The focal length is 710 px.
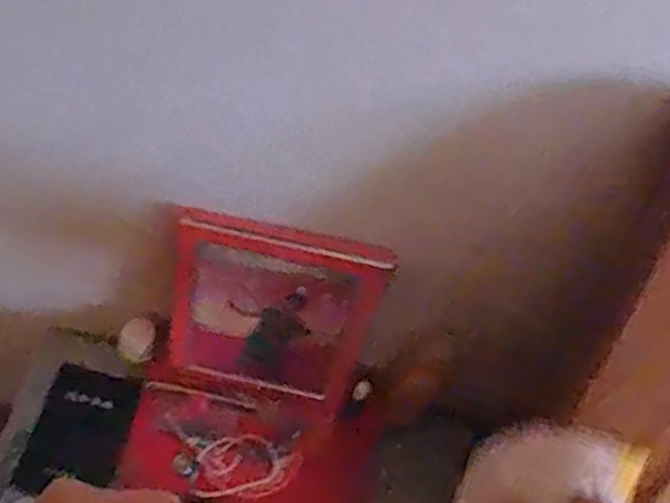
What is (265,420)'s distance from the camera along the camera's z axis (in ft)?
2.384

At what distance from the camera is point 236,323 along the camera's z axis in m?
0.685

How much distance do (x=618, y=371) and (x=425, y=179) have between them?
0.852ft

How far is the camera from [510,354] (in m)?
0.753

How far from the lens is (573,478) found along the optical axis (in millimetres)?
489

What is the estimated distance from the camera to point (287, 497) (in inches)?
28.56

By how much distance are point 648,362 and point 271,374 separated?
1.154 ft

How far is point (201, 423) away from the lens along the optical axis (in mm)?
720

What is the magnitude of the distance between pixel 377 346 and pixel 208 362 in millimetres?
172

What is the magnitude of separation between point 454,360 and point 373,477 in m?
0.146

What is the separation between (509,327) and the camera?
745mm

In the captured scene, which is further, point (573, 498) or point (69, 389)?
point (69, 389)

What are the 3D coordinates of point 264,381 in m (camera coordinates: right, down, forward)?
(-0.073, 0.132, 0.721)

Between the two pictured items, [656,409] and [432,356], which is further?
[432,356]

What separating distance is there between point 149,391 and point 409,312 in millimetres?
276

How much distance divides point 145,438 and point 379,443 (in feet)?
0.784

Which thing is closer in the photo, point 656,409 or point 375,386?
point 656,409

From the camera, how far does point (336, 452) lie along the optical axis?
740 mm

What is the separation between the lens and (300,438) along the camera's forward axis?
723 mm

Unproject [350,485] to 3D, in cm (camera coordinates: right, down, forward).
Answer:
(1.3, 24.0, 74.8)

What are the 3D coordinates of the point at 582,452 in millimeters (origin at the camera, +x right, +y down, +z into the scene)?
(161, 132, 499)
